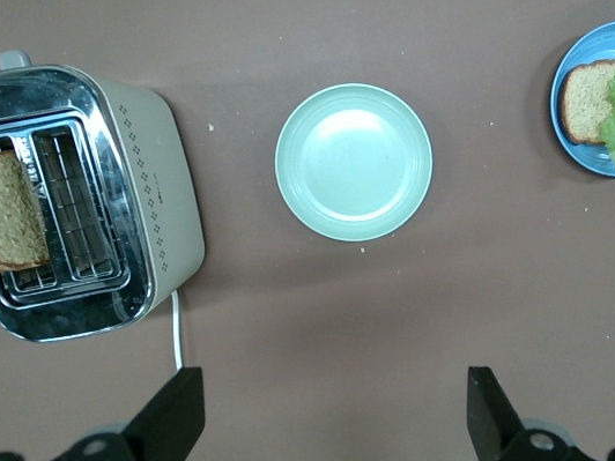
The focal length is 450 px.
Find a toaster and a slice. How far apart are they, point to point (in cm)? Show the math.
Toaster: pixel (96, 141), depth: about 39.4 cm
Slice: pixel (19, 239), depth: about 39.4 cm
Difference across the image: about 11.1 cm
Depth difference = 39.4 - 39.4 = 0.0 cm
Total distance = sqrt(difference across the image^2 + depth difference^2) = sqrt(11.1^2 + 0.0^2) = 11.1 cm
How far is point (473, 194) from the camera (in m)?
0.603
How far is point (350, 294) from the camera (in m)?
0.613
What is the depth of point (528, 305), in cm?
62.8
